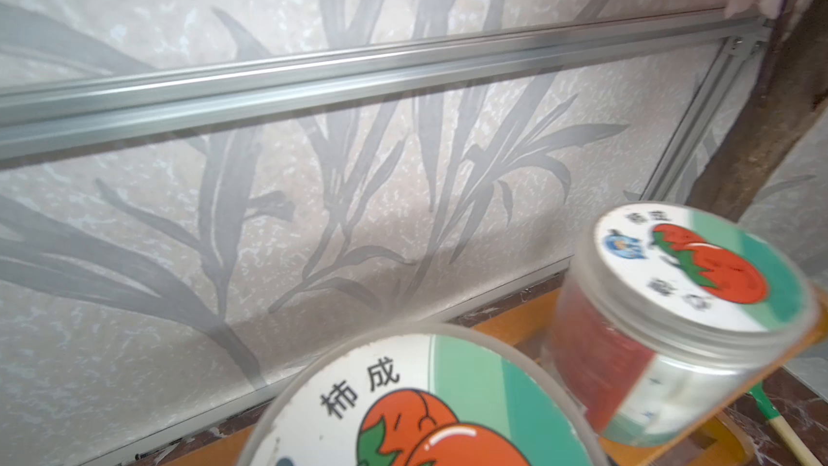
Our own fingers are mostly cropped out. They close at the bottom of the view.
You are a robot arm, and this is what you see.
From the current fingertip position, the can at [422, 452] is reached by moving 0.001 m left, 0.022 m up and 0.014 m back.
